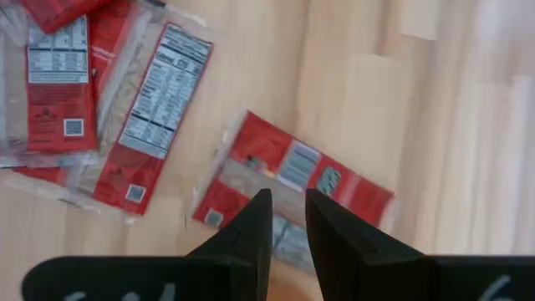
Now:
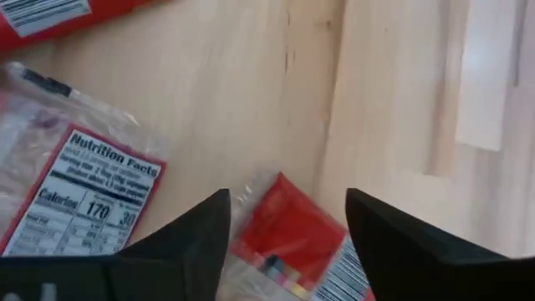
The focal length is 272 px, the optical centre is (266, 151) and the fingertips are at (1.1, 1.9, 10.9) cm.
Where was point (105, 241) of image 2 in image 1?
[187, 80]
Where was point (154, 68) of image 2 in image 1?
out of view
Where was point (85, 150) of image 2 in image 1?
[175, 33]
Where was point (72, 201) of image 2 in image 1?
[170, 58]
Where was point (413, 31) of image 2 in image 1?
out of view
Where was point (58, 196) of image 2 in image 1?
[164, 55]
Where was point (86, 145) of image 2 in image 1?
[175, 31]
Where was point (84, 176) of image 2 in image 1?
[175, 46]
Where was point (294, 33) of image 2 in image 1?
out of view
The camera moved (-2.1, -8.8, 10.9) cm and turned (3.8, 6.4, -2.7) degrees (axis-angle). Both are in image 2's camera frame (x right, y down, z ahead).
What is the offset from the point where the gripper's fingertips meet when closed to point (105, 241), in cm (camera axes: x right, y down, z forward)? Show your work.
Same point in image 1: (187, 80)
Lens distortion: small
With the camera's turn undone = (187, 80) rotated by (-3.8, -6.4, 2.7) degrees = (158, 92)
Parallax in y = 92 − 241 = -149 px
Pixels from centre = 92 − 151 = -59 px
Depth = (focal length × move down − pixels from centre × move ahead) ÷ parallax = (272 × (-8.8) − (-59) × 10.9) ÷ (-149) = (-2393.6 − (-643.1)) ÷ (-149) = -1750.5 ÷ (-149) = 11.7 cm
Right of the camera = (x − centre x) × depth ÷ focal length = (105 − 266) × 11.7 ÷ 272 = -6.9 cm
Down from the camera = (y − centre y) × depth ÷ focal length = (241 − 151) × 11.7 ÷ 272 = 3.9 cm
Offset = (right, down, depth) − fingertips = (-6.9, 3.9, 11.7) − (1.1, 1.9, 10.9) = (-8.0, 2.0, 0.8) cm
Would closing now pinch that exact spot? no
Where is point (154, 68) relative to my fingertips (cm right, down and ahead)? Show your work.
Same point in image 1: out of view, so can't triangulate
Depth ≈ 13.2 cm
Right of the camera = (x − centre x) × depth ÷ focal length = (154 − 266) × 13.2 ÷ 272 = -5.4 cm
Down from the camera = (y − centre y) × depth ÷ focal length = (68 − 151) × 13.2 ÷ 272 = -4.0 cm
Offset = (right, down, depth) − fingertips = (-5.4, -4.0, 13.2) − (1.1, 1.9, 10.9) = (-6.5, -5.9, 2.3) cm
Would closing now pinch that exact spot? no
